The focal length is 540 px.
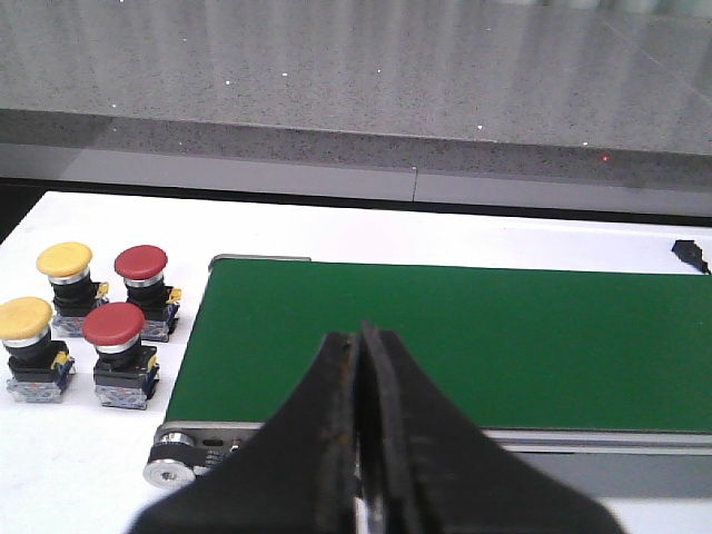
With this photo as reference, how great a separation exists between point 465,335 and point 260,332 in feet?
0.466

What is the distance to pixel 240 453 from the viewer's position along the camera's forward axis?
0.227 feet

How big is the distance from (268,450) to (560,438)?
11.98 inches

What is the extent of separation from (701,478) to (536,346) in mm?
131

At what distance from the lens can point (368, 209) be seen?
628 millimetres

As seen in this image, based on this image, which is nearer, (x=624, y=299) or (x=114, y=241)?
(x=624, y=299)

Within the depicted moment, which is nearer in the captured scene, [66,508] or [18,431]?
[66,508]

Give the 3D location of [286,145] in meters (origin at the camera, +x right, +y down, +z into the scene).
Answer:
(-0.075, -0.104, 0.584)

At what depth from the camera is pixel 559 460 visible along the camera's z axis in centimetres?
34.1

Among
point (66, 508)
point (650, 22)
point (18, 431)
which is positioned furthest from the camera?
point (650, 22)

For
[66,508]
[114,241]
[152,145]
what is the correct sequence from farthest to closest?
[152,145] → [114,241] → [66,508]

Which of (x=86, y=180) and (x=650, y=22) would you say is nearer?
(x=86, y=180)

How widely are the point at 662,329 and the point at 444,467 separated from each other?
393 mm

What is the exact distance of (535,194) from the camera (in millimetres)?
624

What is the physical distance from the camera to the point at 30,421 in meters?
0.385

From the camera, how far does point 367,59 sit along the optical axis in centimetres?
76.1

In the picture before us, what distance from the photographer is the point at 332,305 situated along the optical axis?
15.68 inches

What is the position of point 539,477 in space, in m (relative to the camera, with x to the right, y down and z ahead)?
(0.021, 0.028, 0.065)

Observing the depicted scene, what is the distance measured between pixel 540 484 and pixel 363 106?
1.934 ft

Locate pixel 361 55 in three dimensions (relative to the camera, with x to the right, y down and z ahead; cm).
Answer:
(0.6, -26.4, 77.3)

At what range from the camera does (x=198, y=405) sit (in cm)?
32.3

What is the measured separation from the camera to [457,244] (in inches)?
22.98

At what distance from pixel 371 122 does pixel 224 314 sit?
0.958 feet
